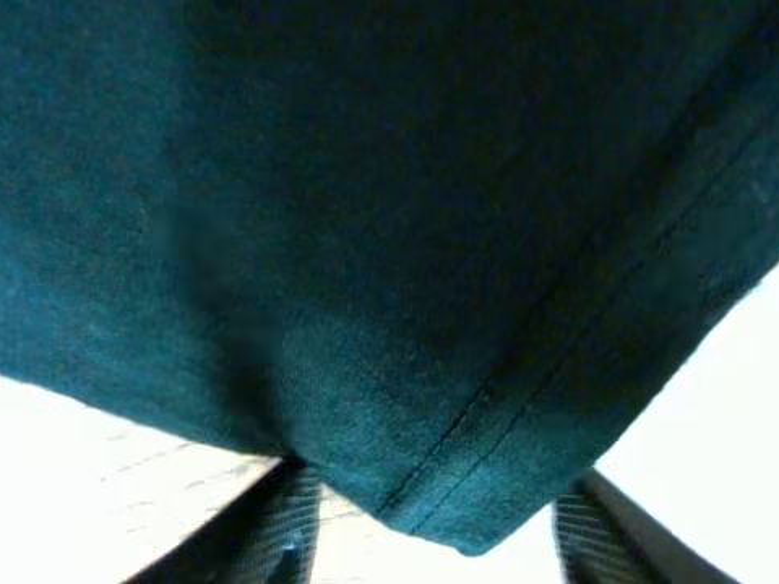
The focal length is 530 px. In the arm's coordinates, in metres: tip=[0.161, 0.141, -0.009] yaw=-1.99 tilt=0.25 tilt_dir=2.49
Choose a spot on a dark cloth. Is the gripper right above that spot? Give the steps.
Dark cloth: pixel (361, 234)
Spot straight below the gripper: (432, 483)
Gap right in the picture ≈ -0.009 m
Gap up in the picture ≈ 0.052 m
Picture right, in the arm's axes = (cos(yaw), sin(yaw)) = (cos(-1.99), sin(-1.99)) = (-0.407, -0.913)
Picture up, in the arm's axes = (-sin(yaw), cos(yaw)) = (0.913, -0.407)
Move = gap right × picture right + gap up × picture up = -0.009 × (-0.407, -0.913) + 0.052 × (0.913, -0.407) = (0.051, -0.013) m
Target = tip + move = (0.161, 0.141) + (0.051, -0.013) = (0.212, 0.128) m
Distance to move = √(0.051² + (-0.013)²) = 0.053 m
Lined up (within 0.02 m)? 0.053 ≥ 0.02, so no
